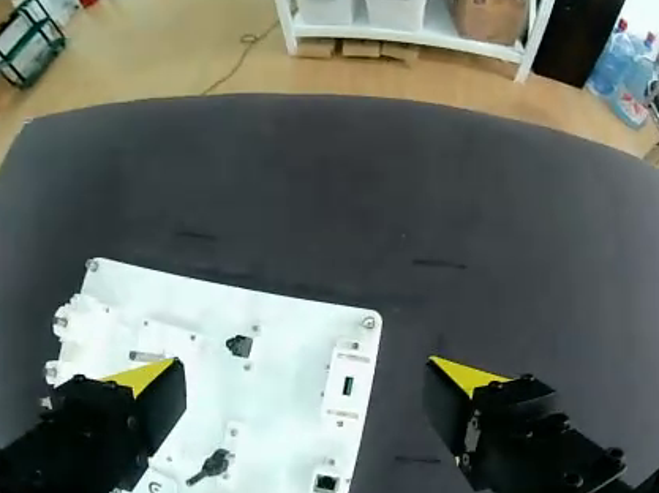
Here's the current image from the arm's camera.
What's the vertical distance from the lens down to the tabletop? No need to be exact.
0.26 metres

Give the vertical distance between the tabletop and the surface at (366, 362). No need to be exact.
0.03 metres

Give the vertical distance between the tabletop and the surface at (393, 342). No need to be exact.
0.00 metres

